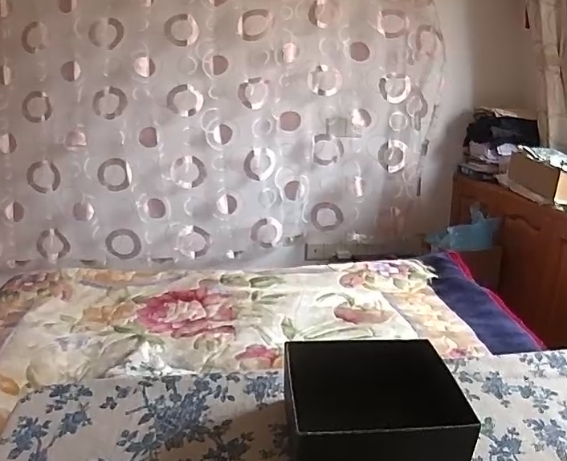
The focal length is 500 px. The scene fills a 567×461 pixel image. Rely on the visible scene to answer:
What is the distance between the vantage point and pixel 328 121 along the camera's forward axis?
7.215 ft

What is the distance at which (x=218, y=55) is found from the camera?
2.04 meters

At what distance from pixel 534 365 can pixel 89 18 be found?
82.11 inches

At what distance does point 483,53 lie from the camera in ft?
7.41

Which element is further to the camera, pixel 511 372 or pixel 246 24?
pixel 246 24

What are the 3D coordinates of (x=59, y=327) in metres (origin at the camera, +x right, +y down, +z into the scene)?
(-0.562, 0.221, 1.132)

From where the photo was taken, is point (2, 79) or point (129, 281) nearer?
point (129, 281)

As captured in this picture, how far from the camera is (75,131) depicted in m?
1.99

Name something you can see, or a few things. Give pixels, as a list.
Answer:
- black box (379,427)

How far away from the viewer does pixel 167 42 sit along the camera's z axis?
198.9 centimetres

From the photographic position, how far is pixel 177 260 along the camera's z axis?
2217mm

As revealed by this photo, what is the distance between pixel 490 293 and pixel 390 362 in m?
1.13

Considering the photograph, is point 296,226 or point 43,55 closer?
point 43,55

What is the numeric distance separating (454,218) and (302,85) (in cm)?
99.8

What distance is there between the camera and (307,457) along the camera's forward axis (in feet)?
0.94

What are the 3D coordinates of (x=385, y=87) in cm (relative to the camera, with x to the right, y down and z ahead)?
(46.4, -67.4, 219.2)

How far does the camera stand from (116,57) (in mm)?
1957

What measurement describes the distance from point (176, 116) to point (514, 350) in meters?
1.61
